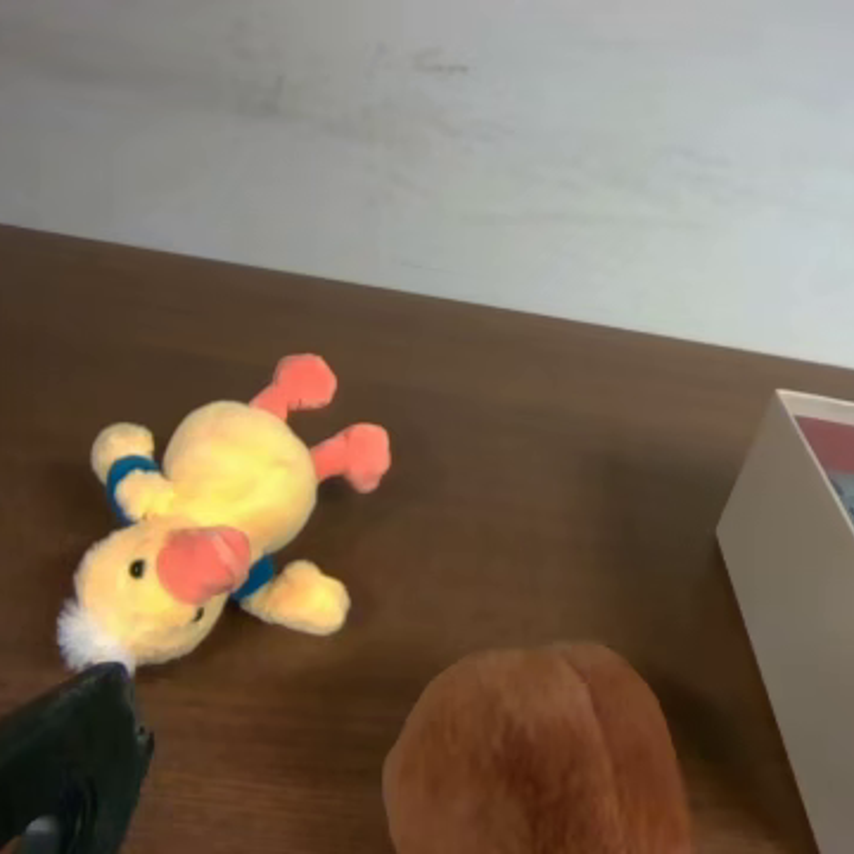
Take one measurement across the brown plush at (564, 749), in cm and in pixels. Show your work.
Real size ≈ 7.8 cm
Endpoints: (392, 749), (672, 749)
Size in pixels = 672 − 392 = 280 px
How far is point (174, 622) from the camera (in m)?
0.266
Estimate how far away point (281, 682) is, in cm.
28.7
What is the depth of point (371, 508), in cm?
38.4
